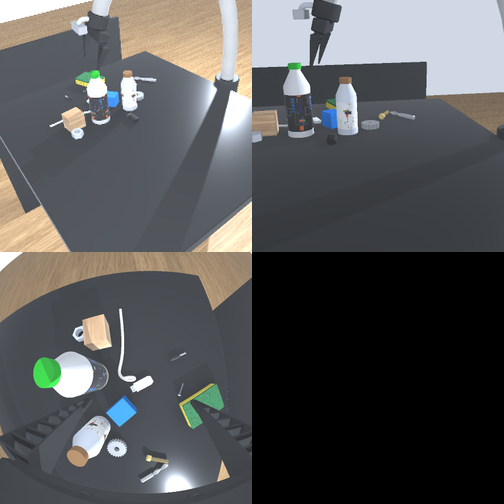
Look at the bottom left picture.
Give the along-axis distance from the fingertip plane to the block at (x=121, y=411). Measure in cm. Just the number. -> 9.6
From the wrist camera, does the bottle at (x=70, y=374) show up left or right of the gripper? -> left
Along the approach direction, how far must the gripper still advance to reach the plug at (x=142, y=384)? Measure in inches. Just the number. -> 5.7
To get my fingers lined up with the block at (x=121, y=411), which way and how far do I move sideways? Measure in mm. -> left: 38
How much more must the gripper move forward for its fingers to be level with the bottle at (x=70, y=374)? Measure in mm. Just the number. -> 12
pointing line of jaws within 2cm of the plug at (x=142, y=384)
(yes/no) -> No.
